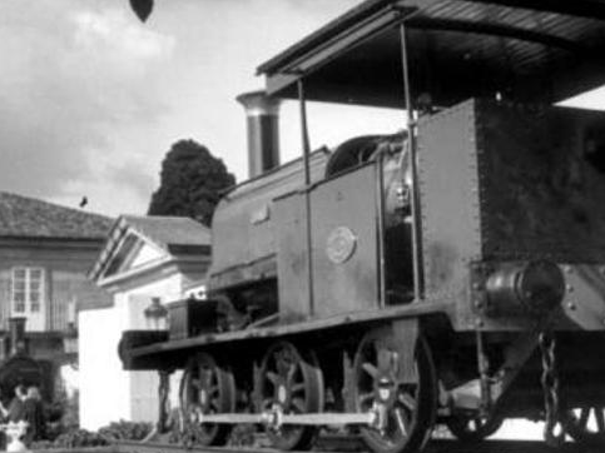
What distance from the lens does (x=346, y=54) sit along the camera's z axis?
29.8 feet

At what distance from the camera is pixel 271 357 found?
31.4 feet

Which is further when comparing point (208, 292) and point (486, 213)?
point (208, 292)

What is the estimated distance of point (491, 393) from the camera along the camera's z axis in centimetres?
724

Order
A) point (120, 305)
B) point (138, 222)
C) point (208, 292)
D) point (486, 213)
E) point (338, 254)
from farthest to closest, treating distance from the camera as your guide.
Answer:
point (138, 222), point (120, 305), point (208, 292), point (338, 254), point (486, 213)

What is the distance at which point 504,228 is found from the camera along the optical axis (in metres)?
7.44

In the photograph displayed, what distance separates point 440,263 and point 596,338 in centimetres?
112

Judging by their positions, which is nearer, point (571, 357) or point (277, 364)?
point (571, 357)

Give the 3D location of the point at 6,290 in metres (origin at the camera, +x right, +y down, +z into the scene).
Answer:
(-9.63, 2.11, 41.63)

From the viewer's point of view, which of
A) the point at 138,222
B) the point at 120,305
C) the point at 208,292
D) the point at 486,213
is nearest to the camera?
the point at 486,213

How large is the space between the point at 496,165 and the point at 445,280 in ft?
2.39

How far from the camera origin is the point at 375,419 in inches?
313

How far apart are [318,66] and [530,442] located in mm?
3197

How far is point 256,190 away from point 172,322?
53.6 inches

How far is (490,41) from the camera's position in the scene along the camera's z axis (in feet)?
30.3

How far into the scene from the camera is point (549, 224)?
765 cm

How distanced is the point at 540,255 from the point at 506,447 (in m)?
2.31

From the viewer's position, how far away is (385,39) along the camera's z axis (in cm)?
898

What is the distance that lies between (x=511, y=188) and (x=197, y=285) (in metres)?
12.0

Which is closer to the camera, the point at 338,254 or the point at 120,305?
the point at 338,254

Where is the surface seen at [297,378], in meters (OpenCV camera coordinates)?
(-0.04, 1.08, 9.16)

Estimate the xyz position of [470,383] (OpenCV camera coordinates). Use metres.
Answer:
(1.01, 0.94, 7.79)

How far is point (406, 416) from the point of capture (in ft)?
26.0
